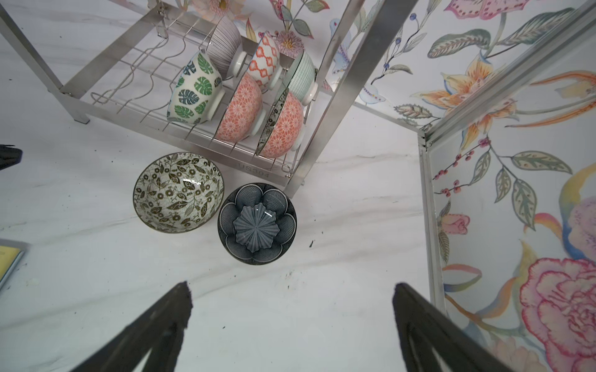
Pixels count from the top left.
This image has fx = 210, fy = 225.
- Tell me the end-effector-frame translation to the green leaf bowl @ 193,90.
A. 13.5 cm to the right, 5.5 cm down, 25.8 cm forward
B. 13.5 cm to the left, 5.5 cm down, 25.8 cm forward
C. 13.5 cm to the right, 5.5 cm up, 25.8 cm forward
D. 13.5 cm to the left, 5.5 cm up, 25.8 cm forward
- D. 13.5 cm to the left, 5.5 cm up, 25.8 cm forward
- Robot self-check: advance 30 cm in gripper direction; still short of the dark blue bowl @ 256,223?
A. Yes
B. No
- B. No
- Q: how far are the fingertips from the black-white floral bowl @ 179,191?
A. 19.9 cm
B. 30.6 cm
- B. 30.6 cm
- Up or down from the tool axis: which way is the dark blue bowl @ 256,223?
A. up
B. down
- B. down
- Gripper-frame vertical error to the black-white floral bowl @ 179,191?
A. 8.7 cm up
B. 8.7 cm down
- B. 8.7 cm down
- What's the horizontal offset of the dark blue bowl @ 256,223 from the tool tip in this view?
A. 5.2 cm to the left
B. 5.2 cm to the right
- A. 5.2 cm to the left
